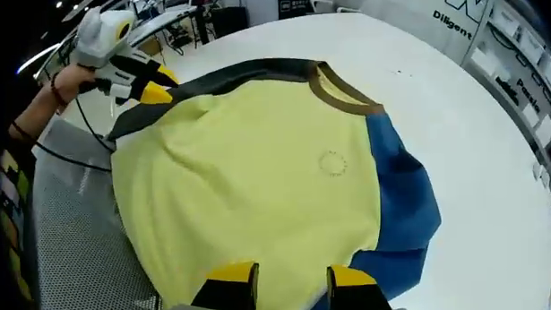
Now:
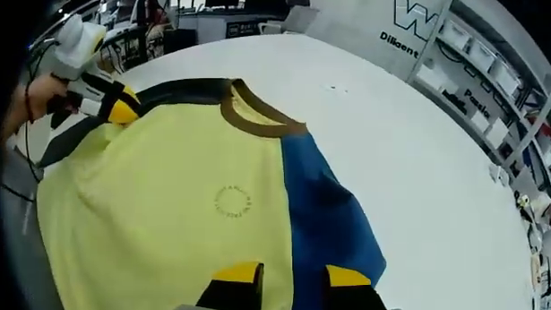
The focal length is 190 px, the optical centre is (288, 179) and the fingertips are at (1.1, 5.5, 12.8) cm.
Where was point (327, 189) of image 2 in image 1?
[403, 159]
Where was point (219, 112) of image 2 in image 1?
[309, 89]
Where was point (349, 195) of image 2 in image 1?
[420, 165]
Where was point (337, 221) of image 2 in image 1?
[411, 184]
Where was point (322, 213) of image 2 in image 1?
[401, 176]
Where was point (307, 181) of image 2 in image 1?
[388, 151]
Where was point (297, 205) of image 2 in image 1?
[382, 169]
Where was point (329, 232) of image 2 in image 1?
[406, 190]
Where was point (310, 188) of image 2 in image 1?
[391, 157]
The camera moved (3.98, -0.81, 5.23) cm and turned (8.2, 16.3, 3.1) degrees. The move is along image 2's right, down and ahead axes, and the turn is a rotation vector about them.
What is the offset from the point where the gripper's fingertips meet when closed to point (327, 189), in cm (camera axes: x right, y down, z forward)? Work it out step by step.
In image 1: (403, 159)
Lens distortion: too large to triangulate
Depth by eye ~ 17.1 cm
Right of the camera = (x - centre x) * depth / focal length = (327 - 288) * 17.1 / 190 = 3.5 cm
Down from the camera = (y - centre y) * depth / focal length = (189 - 179) * 17.1 / 190 = 0.9 cm
From the fingertips = (right, down, depth) - fingertips = (3.5, 0.9, 17.1) - (1.1, 5.5, 12.8) = (2.4, -4.6, 4.3) cm
Would closing now pinch that exact spot? no
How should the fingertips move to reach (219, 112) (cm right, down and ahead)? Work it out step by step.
In image 1: (309, 89)
Lens distortion: too large to triangulate
Depth by eye ~ 24.4 cm
Right of the camera ~ -9.9 cm
Down from the camera ~ -9.5 cm
From the fingertips = (right, down, depth) - fingertips = (-9.9, -9.5, 24.4) - (1.1, 5.5, 12.8) = (-11.0, -15.0, 11.6) cm
Would closing now pinch that exact spot? no
